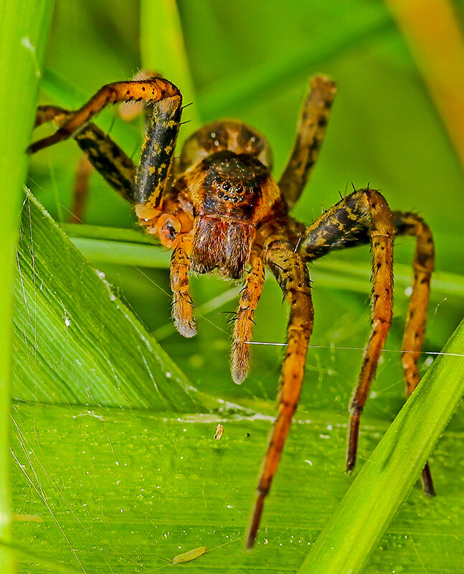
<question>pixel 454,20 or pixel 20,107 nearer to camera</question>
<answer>pixel 20,107</answer>
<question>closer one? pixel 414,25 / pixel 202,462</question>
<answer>pixel 202,462</answer>
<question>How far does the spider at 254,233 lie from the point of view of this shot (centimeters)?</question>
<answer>5.0 centimeters</answer>
